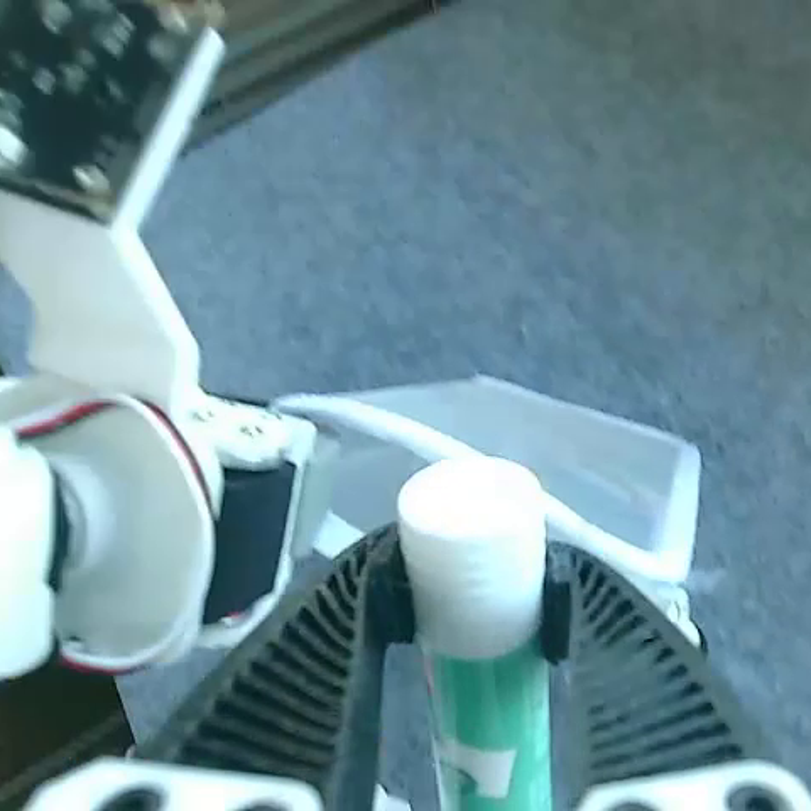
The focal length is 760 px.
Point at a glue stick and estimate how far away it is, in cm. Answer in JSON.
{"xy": [470, 514], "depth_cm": 10.5}
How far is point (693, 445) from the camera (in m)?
0.382
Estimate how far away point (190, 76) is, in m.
0.115
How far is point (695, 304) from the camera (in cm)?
42.6
